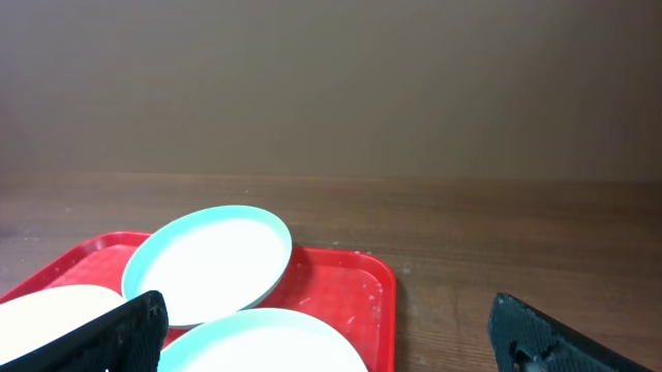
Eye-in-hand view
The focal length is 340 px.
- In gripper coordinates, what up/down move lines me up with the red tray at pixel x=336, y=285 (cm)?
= down 18.1
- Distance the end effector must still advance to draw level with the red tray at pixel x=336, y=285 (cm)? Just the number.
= 21.6
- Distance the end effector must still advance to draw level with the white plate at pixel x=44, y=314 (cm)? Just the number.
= 17.6
